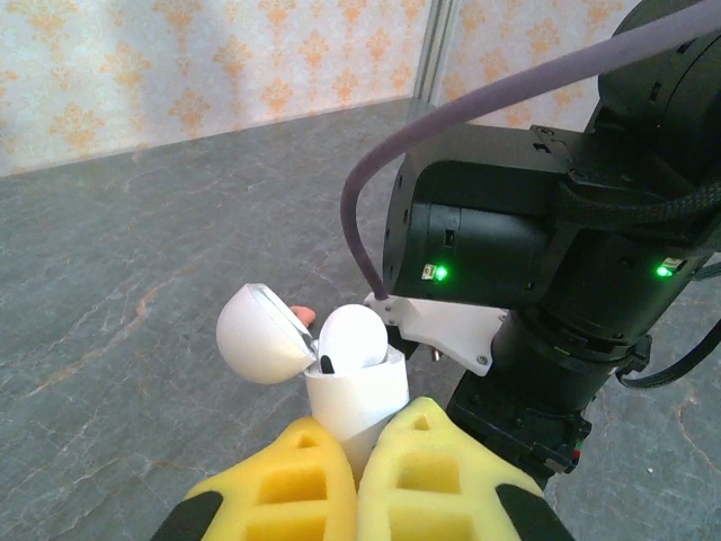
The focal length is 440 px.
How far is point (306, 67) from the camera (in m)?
0.700
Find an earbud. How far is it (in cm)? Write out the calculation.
Pixel: (354, 337)
Edges: (319, 339), (386, 339)
Size in the image = 386 - 319 = 67 px
Real size ~ 1.4 cm
Distance = focal length * real size / size in the image = 440 * 1.4 / 67 = 9.2 cm
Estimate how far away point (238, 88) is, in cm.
63.9
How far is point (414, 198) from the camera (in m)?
0.156
